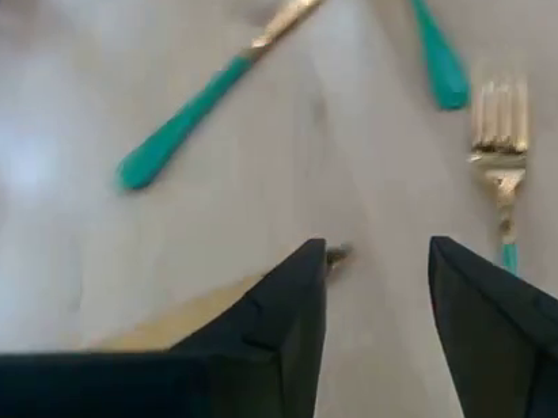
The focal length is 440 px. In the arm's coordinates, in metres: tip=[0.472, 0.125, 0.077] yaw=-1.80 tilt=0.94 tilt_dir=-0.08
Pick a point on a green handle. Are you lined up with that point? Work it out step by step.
Green handle: at (140, 168)
Spot straight below the gripper: (409, 335)
Gap right in the picture ≈ -0.135 m
Gap up in the picture ≈ 0.092 m
Picture right, in the arm's axes = (cos(yaw), sin(yaw)) = (cos(-1.80), sin(-1.80)) = (-0.227, -0.974)
Picture up, in the arm's axes = (-sin(yaw), cos(yaw)) = (0.974, -0.227)
Move = gap right × picture right + gap up × picture up = -0.135 × (-0.227, -0.974) + 0.092 × (0.974, -0.227) = (0.120, 0.111) m
Goal = tip + move = (0.472, 0.125) + (0.120, 0.111) = (0.592, 0.236) m
Distance to move = √(0.120² + 0.111²) = 0.163 m
Lined up (within 0.02 m)? 0.163 ≥ 0.02, so no
